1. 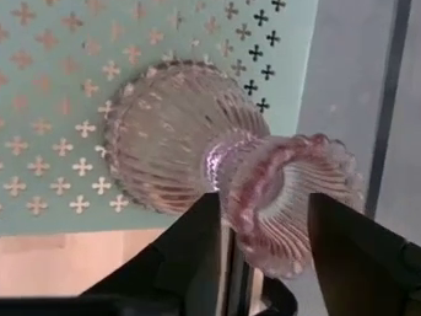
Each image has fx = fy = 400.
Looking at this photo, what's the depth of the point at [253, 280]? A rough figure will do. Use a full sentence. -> The point at [253, 280] sits 37 centimeters from the camera.
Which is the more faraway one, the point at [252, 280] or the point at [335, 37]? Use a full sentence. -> In terms of distance to the camera, between the point at [252, 280] and the point at [335, 37] the larger belongs to the point at [335, 37].
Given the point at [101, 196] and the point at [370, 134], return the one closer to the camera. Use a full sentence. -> Checking the point at [101, 196] against the point at [370, 134], the one with less depth is the point at [101, 196].
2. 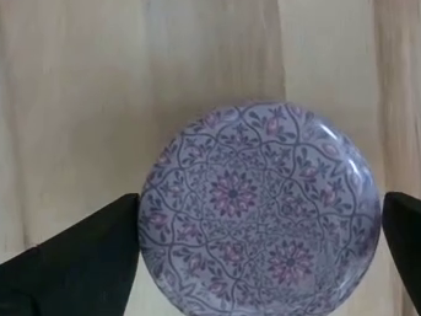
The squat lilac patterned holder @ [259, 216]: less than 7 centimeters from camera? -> No.
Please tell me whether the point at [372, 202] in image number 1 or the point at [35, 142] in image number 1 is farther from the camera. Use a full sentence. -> Between the point at [372, 202] in image number 1 and the point at [35, 142] in image number 1, the more distant from the lens is the point at [372, 202] in image number 1.
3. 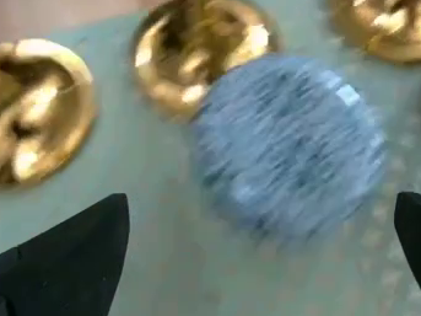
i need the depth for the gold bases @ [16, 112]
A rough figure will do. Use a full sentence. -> The z-distance from the camera to the gold bases @ [16, 112] is 16 centimeters.
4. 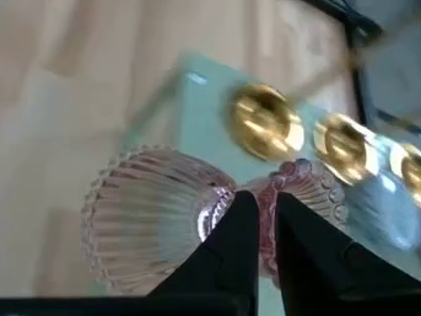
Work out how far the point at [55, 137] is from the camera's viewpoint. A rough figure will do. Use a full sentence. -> The camera is separated from the point at [55, 137] by 36 centimeters.
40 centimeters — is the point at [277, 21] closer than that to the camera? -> No.
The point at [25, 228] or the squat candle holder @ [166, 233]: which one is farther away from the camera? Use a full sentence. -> Of the point at [25, 228] and the squat candle holder @ [166, 233], the more distant from the viewpoint is the point at [25, 228].
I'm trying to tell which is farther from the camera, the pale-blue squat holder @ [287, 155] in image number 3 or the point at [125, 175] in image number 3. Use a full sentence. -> Of the pale-blue squat holder @ [287, 155] in image number 3 and the point at [125, 175] in image number 3, the camera is farther from the point at [125, 175] in image number 3.
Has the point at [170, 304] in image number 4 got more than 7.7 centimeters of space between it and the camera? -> No.
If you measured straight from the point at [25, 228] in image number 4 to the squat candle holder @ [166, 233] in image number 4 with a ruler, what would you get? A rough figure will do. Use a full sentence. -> The straight-line distance between the point at [25, 228] in image number 4 and the squat candle holder @ [166, 233] in image number 4 is 21 centimeters.
